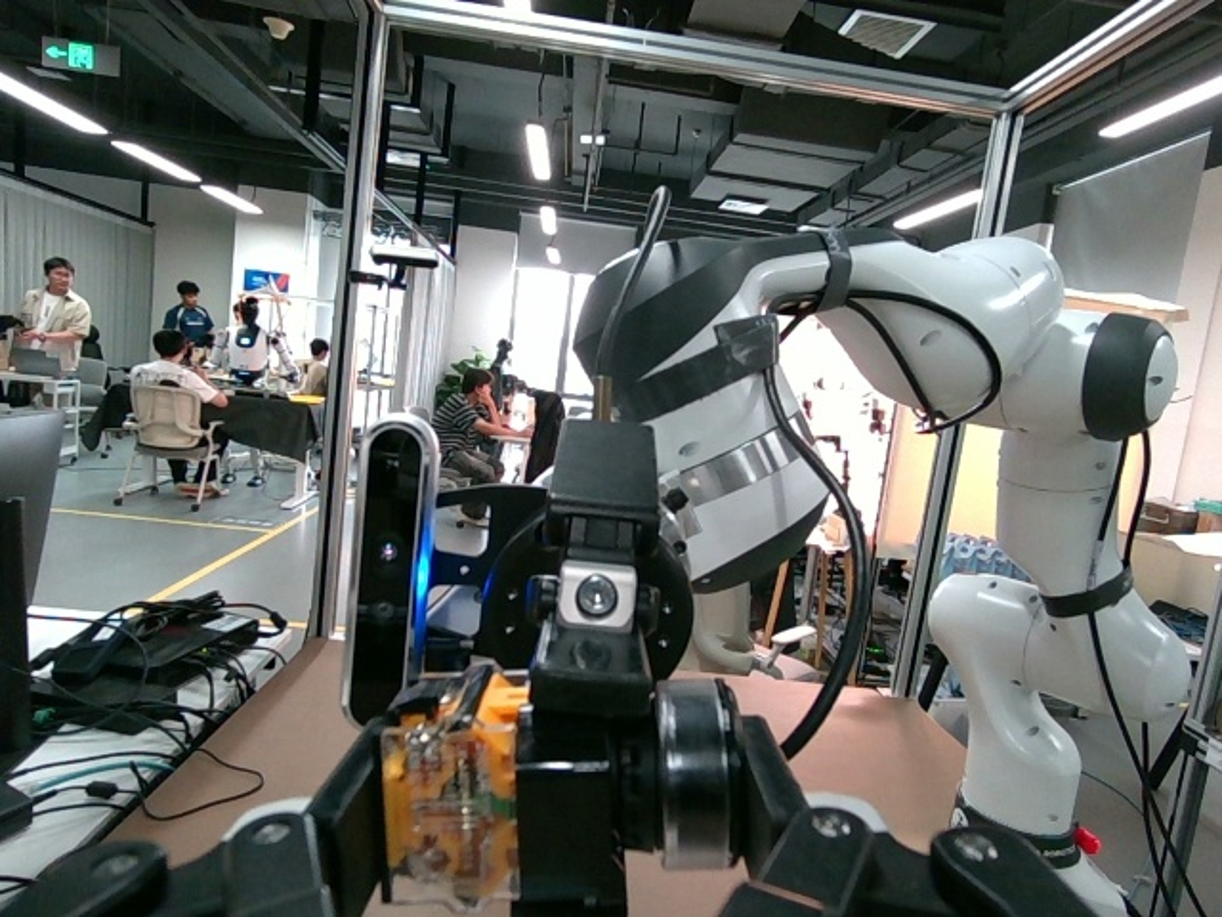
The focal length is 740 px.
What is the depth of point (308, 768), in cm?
100.0
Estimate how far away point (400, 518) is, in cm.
24.8
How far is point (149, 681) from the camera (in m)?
1.11
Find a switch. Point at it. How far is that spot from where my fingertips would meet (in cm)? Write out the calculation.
Where the fingertips would meet: at (570, 746), depth: about 16.4 cm
Switch: at (449, 793), depth: about 13.3 cm
Forward = object depth - fingertip depth = 13.3 - 16.4 = -3.1 cm
Right of the fingertips: about -2.0 cm
Down from the fingertips: about -0.3 cm
Total distance = sqrt(forward^2 + right^2 + down^2) = sqrt((-3.1)^2 + (-2.0)^2 + (-0.3)^2) = 3.7 cm
